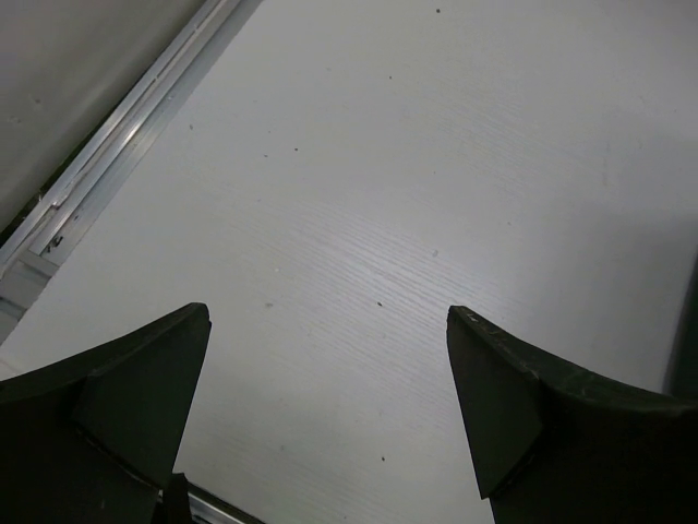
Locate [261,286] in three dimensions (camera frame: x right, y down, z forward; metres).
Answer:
(-0.062, 0.016, 0.336)

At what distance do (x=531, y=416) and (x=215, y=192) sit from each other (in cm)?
31.9

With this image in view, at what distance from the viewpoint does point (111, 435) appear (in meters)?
0.09

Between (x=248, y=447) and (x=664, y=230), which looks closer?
(x=248, y=447)

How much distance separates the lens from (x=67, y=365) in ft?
0.30

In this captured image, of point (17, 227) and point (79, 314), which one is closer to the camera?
point (79, 314)

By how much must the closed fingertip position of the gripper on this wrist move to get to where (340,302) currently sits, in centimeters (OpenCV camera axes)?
(0.6, 1.2, 18.9)

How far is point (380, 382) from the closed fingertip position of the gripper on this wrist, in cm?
19.2

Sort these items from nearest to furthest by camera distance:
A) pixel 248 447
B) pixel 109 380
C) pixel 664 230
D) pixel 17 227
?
1. pixel 109 380
2. pixel 248 447
3. pixel 17 227
4. pixel 664 230

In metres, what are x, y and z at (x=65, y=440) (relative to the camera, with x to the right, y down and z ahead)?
(-0.048, 0.030, 0.074)

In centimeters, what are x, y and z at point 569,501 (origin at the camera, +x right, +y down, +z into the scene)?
(3.9, 4.0, 7.2)

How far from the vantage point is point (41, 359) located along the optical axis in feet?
1.00

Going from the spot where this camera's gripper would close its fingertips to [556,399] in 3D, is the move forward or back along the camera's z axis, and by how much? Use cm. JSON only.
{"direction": "back", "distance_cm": 7.6}

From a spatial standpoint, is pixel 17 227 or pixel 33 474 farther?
pixel 17 227

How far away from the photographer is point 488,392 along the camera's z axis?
0.355 ft

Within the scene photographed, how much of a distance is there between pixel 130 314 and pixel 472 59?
393mm

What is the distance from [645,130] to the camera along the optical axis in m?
0.42

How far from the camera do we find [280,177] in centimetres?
36.5

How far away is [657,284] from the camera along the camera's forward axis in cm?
37.3

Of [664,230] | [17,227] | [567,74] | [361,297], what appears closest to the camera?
[361,297]

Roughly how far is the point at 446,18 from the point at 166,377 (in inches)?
18.01

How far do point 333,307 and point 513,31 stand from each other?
0.35 metres

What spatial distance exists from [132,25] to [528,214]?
392 mm

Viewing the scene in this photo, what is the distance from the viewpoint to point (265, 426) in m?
0.31

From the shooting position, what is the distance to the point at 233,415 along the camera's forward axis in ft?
1.00

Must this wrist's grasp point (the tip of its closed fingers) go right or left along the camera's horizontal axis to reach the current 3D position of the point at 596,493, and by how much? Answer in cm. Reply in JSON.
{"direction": "right", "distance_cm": 4.5}

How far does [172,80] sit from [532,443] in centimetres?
43.0
